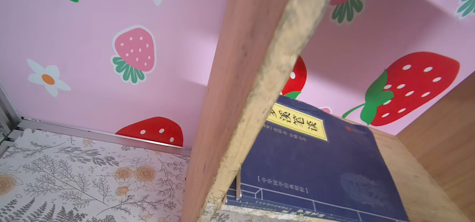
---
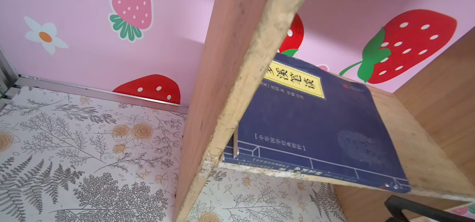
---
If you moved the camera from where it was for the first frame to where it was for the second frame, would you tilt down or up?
down
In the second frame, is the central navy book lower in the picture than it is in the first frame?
no
